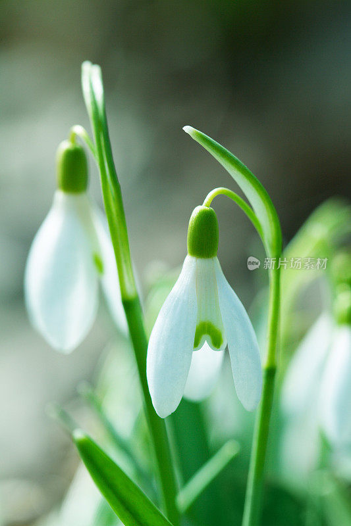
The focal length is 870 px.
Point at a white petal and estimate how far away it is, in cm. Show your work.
Pixel: (172, 342)
Edge pixels: (159, 415), (188, 256)
Apparent span = √((188 − 159)² + (415 − 256)²) = 162 px
Actual span ≈ 1.9 cm
Distance from the camera = focal length × actual span ÷ apparent span = 870 × 1.9 ÷ 162 = 10.2 cm
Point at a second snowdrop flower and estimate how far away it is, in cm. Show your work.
Pixel: (202, 324)
Edge pixels: (170, 413), (206, 208)
Apparent span = √((206 − 170)² + (413 − 208)²) = 208 px
Actual span ≈ 2.5 cm
Distance from the camera = focal length × actual span ÷ apparent span = 870 × 2.5 ÷ 208 = 10.5 cm
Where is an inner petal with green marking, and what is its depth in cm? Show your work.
Pixel: (208, 308)
Edge pixels: (204, 259), (213, 350)
Apparent span = √((213 − 204)² + (350 − 259)²) = 91 px
Actual span ≈ 1.1 cm
Distance from the camera = focal length × actual span ÷ apparent span = 870 × 1.1 ÷ 91 = 10.5 cm
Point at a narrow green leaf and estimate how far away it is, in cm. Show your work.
Pixel: (247, 189)
Edge pixels: (191, 126), (280, 248)
Apparent span = √((280 − 191)² + (248 − 126)²) = 151 px
Actual span ≈ 1.8 cm
Distance from the camera = focal length × actual span ÷ apparent span = 870 × 1.8 ÷ 151 = 10.4 cm
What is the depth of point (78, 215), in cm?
12.6
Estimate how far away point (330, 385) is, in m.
0.136
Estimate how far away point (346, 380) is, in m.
0.135
